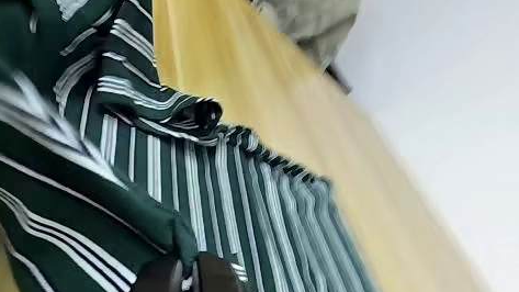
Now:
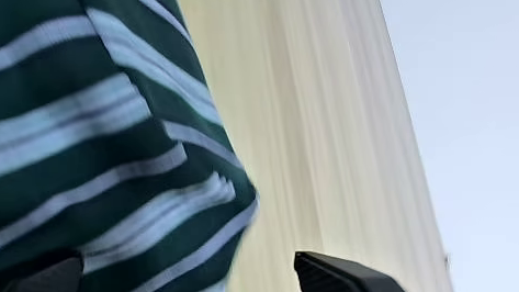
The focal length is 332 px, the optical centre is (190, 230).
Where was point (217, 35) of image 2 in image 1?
[303, 163]
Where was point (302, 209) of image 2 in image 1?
[362, 237]
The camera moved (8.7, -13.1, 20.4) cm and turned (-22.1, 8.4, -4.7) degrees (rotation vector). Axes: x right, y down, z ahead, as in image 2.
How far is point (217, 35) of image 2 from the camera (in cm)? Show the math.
In image 1: (303, 163)
Lens distortion: small
Without the rotation = (303, 163) rotated by (22.1, -8.4, 4.7) degrees = (275, 26)
Disparity in x = 275 - 217 = 58 px
Pixels from centre = 275 - 190 = 85 px
Depth = (focal length * move right - pixels from centre * move ahead) / disparity = (332 * 8.7 - 85 * 20.4) / 58 = (2888.4 - 1734) / 58 = 1154.4 / 58 = 19.9 cm
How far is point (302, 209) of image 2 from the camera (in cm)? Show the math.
In image 1: (362, 237)
Lens distortion: small
Without the rotation = (362, 237) rotated by (22.1, -8.4, 4.7) degrees = (316, 120)
Disparity in y = 120 - 209 = -89 px
Pixels from centre = 120 - 230 = -110 px
Depth = (focal length * move down - pixels from centre * move ahead) / disparity = (332 * (-13.1) - (-110) * 20.4) / (-89) = (-4349.2 - (-2244)) / (-89) = -2105.2 / (-89) = 23.7 cm
